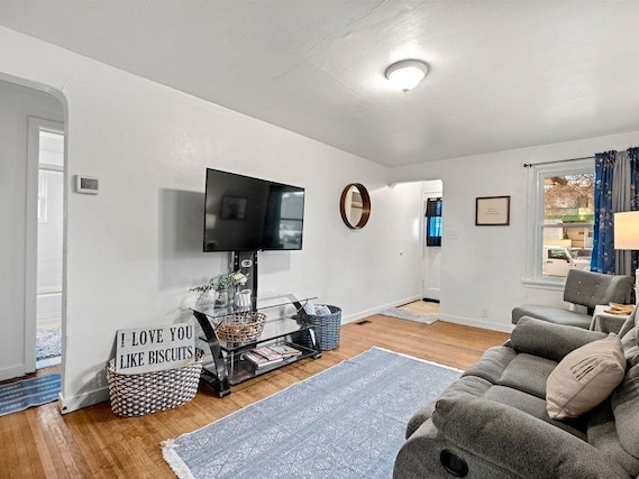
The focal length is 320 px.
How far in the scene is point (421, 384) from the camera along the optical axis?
8.45ft

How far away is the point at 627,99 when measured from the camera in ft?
8.34

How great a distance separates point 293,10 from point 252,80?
0.85m

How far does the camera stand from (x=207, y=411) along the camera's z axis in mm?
2191

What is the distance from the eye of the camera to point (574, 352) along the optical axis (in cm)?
142

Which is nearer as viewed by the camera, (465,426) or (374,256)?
(465,426)

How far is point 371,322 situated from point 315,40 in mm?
3530

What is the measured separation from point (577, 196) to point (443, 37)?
3.12 metres

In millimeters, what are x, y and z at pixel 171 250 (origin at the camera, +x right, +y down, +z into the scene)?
(-1192, 90, 2594)

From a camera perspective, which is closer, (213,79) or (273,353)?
(213,79)

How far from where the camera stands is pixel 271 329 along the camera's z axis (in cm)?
325

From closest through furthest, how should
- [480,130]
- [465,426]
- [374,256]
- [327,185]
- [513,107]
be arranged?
[465,426] → [513,107] → [480,130] → [327,185] → [374,256]

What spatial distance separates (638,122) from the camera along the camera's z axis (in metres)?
3.05

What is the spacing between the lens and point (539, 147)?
387 cm

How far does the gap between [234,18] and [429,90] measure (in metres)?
1.50

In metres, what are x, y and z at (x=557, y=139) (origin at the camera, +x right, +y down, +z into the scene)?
(2.72, -1.14, 3.61)

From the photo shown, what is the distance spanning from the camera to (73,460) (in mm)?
1700

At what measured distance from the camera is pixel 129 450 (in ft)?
5.83

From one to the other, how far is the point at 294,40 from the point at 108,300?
212 cm

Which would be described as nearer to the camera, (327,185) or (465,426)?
(465,426)

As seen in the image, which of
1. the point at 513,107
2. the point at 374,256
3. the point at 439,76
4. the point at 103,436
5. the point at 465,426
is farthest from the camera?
the point at 374,256

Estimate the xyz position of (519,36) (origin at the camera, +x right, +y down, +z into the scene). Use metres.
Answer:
(1.13, -1.14, 1.78)

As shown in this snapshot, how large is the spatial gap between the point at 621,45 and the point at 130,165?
128 inches
